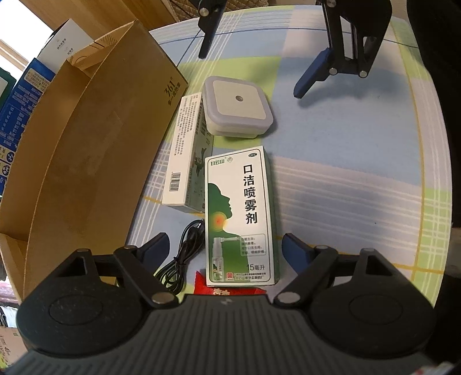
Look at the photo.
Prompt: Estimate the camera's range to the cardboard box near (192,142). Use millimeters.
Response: 196 mm

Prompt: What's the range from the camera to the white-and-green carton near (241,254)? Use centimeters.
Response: 15.2 cm

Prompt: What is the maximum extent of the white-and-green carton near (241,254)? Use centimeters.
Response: 10.8 cm

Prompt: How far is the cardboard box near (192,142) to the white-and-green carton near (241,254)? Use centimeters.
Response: 10.9 cm

